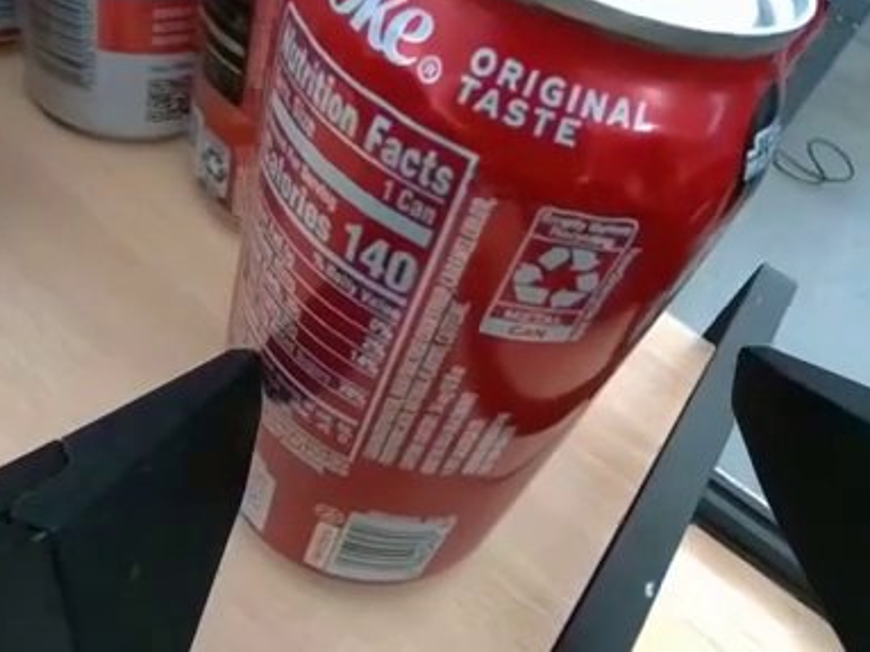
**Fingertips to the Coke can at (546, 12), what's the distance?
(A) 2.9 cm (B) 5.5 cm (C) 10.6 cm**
B

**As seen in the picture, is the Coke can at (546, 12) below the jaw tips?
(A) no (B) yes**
A

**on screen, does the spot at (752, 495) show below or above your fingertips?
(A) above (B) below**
B

